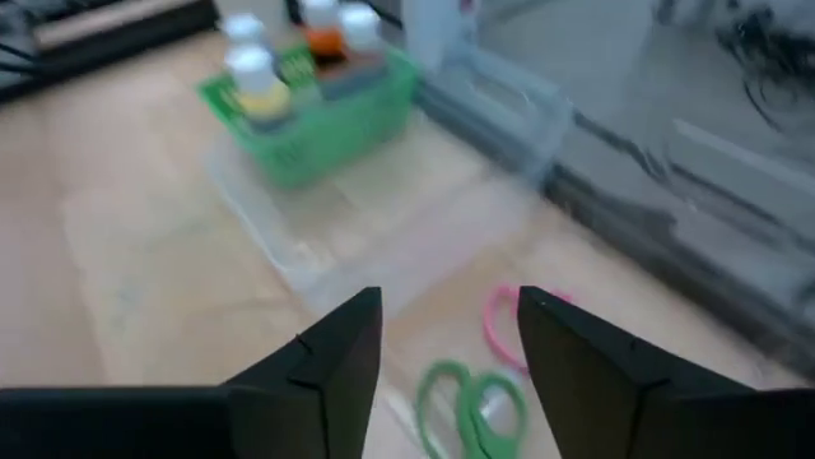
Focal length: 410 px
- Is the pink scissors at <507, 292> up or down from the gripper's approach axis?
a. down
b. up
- a. down
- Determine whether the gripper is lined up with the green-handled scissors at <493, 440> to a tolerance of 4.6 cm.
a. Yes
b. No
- b. No
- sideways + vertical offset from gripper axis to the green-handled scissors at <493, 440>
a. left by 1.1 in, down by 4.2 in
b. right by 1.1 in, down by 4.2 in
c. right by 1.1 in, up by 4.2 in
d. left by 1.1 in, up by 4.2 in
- b. right by 1.1 in, down by 4.2 in
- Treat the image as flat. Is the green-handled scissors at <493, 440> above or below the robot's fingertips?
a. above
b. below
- b. below
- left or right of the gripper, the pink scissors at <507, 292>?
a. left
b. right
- b. right
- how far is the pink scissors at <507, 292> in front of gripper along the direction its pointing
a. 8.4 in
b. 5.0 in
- b. 5.0 in
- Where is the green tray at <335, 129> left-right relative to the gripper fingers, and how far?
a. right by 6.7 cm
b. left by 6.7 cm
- b. left by 6.7 cm
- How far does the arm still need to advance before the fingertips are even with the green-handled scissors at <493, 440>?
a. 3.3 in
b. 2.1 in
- b. 2.1 in
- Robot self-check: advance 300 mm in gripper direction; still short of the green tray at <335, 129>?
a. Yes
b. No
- b. No
